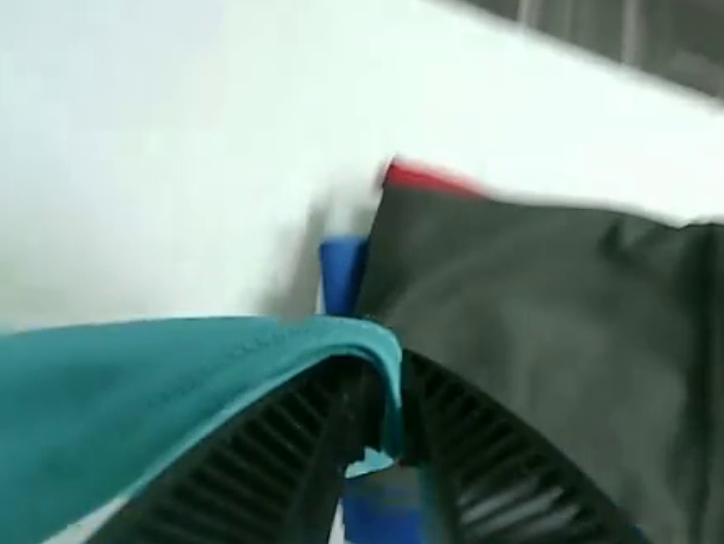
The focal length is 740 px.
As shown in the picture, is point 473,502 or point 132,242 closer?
point 473,502

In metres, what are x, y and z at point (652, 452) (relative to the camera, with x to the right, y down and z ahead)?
(0.111, 0.069, 0.276)

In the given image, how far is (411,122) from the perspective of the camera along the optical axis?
0.402 meters

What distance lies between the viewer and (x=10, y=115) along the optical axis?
35.2 centimetres

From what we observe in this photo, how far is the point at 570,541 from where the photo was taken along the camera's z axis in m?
0.085

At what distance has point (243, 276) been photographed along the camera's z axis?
348 mm

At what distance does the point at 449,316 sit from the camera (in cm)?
28.5

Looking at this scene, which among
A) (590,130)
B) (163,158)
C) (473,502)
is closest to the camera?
(473,502)

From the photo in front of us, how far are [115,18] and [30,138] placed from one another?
0.258 feet

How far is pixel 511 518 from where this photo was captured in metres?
0.090

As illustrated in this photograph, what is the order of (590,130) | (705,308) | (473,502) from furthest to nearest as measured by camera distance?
(590,130) > (705,308) > (473,502)

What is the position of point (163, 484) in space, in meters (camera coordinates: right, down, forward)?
(-0.025, 0.027, 0.096)

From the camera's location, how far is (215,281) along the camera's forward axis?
1.130 ft

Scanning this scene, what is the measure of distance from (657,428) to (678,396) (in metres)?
0.018

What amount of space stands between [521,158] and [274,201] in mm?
142

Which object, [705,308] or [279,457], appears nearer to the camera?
[279,457]

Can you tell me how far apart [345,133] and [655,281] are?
6.87 inches

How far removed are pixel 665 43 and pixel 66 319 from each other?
4.762ft

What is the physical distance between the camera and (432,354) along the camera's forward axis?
10.74 inches

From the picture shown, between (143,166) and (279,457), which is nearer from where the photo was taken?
(279,457)

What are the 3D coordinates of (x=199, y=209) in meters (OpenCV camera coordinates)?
(-0.076, -0.029, 0.356)

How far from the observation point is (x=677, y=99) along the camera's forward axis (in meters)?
0.457

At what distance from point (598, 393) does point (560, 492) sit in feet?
0.661
